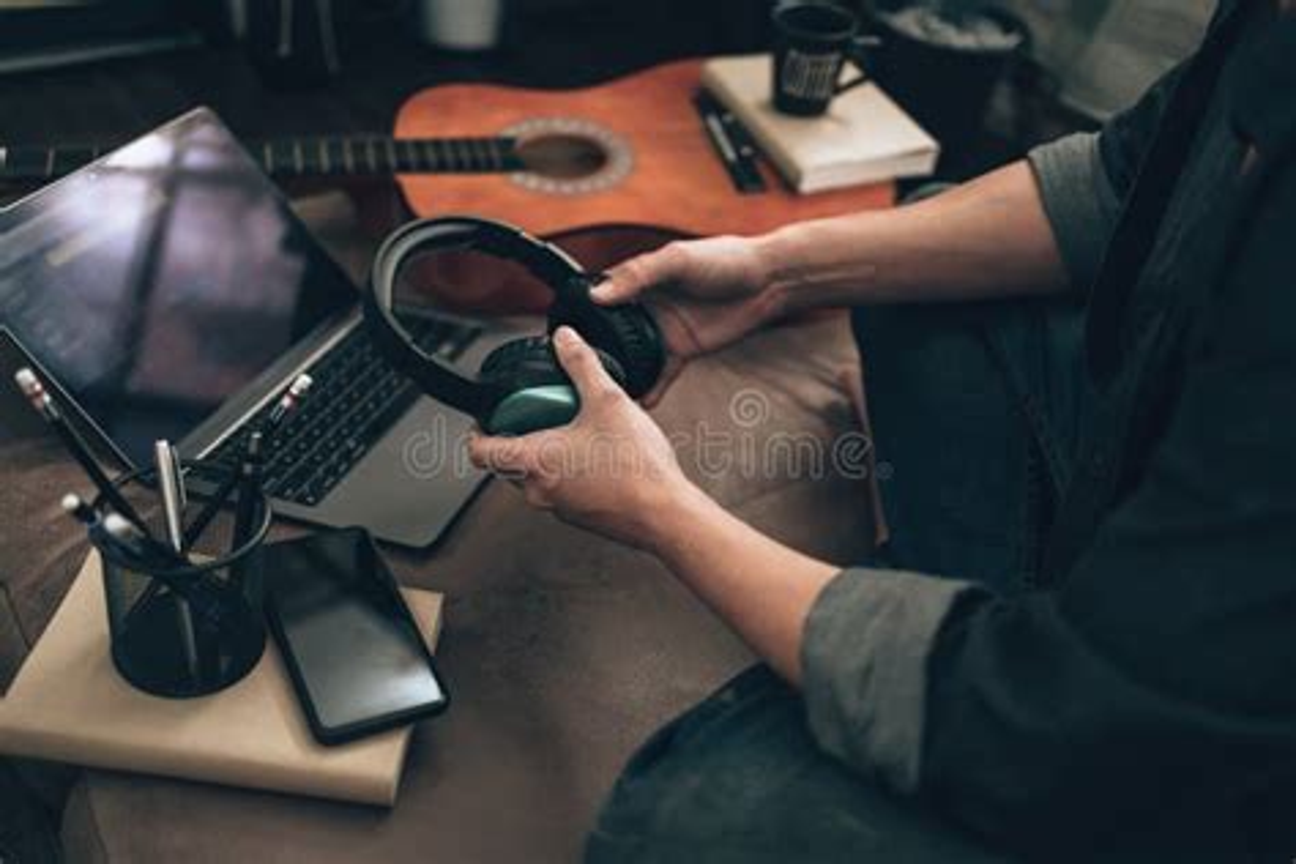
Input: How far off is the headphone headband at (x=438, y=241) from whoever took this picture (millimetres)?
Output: 1027
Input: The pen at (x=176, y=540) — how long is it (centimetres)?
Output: 12.8
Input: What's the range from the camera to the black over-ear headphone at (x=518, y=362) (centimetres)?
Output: 100.6
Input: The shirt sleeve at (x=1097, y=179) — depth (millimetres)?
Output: 1147
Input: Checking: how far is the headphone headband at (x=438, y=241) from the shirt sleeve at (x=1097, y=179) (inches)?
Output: 17.6
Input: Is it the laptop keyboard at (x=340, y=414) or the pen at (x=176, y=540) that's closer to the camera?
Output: pen
